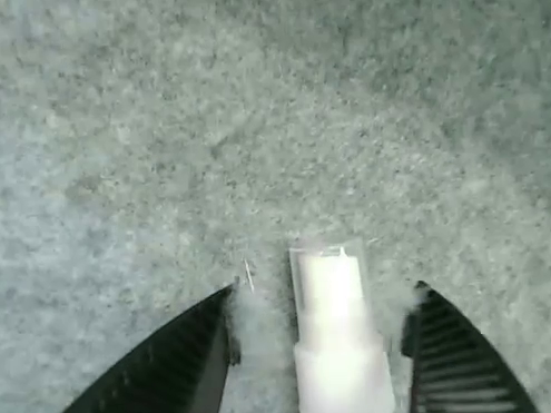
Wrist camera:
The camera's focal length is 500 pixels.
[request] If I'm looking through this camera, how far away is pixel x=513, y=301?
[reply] 145 millimeters
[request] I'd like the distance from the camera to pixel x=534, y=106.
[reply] 141 millimeters
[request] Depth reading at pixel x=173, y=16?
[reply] 120 millimeters
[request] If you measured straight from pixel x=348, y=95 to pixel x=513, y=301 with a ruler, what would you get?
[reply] 75 millimeters
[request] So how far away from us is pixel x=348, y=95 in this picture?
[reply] 130 millimeters
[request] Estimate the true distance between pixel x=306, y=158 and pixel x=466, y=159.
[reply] 45 millimeters
